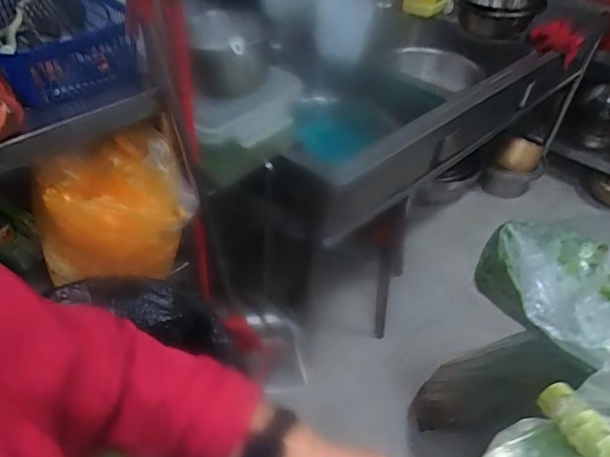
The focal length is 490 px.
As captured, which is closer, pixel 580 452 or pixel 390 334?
pixel 580 452

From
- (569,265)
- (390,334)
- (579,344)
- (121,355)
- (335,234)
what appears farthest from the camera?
(390,334)

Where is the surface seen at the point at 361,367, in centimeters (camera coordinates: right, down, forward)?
(21.8, 54.9, 185.1)

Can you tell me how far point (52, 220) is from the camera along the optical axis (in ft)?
2.96

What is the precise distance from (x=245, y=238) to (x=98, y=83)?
0.89 m

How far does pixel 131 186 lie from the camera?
2.972ft

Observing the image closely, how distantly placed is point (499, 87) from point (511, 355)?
84.7cm

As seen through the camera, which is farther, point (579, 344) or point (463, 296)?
point (463, 296)

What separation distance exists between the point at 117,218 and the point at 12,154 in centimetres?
20.4

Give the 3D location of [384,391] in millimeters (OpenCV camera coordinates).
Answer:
(298, 623, 1796)

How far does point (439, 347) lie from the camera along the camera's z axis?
1.76m

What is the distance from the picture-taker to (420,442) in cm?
157.6

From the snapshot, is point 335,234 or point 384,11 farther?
point 384,11

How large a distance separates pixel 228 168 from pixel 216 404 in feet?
2.61

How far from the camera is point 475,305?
6.067 ft

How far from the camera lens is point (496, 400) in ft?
4.49

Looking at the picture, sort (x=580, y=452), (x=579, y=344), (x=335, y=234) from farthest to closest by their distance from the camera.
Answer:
(x=335, y=234)
(x=579, y=344)
(x=580, y=452)

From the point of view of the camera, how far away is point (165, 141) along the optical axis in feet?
3.13

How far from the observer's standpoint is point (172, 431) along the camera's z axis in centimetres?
35.5

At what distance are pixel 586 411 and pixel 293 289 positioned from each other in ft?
4.46

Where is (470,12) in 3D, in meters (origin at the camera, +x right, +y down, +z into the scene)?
(0.592, -0.762, 1.963)

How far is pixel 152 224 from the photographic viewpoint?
0.91 metres

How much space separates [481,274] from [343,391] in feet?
3.45
